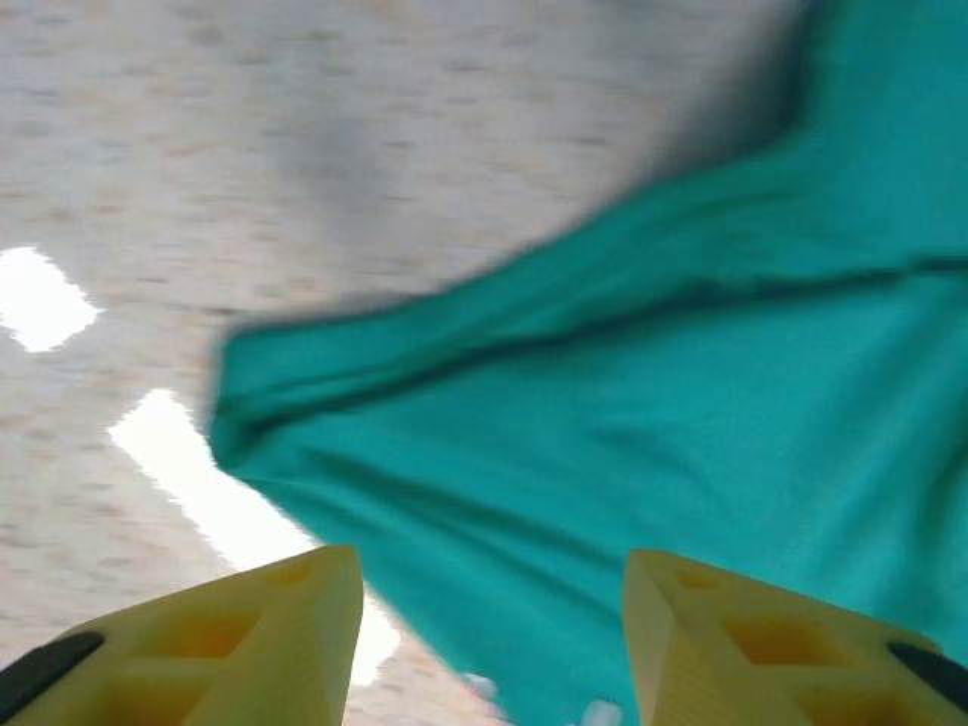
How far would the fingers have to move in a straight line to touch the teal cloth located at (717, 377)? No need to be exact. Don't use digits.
ten centimetres
